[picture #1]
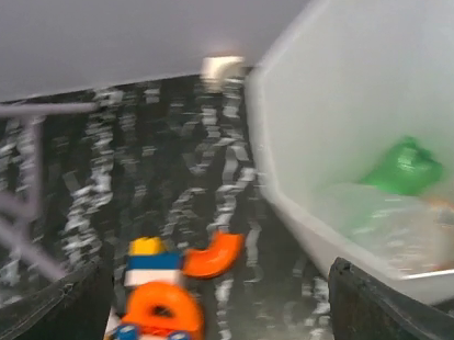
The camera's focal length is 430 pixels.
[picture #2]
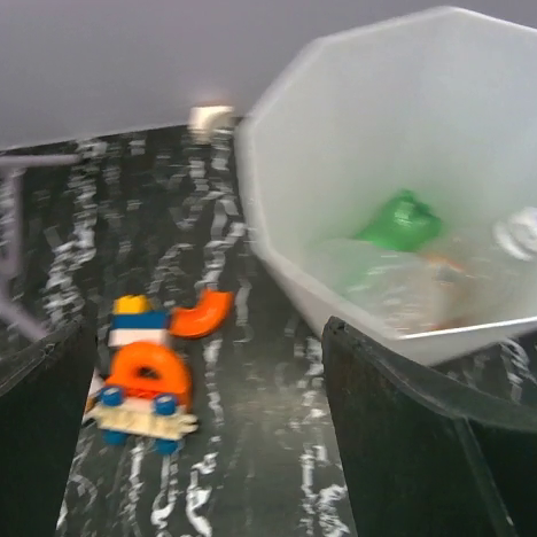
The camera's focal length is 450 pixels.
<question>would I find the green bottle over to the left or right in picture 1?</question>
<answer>right</answer>
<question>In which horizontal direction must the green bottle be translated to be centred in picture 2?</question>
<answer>left</answer>
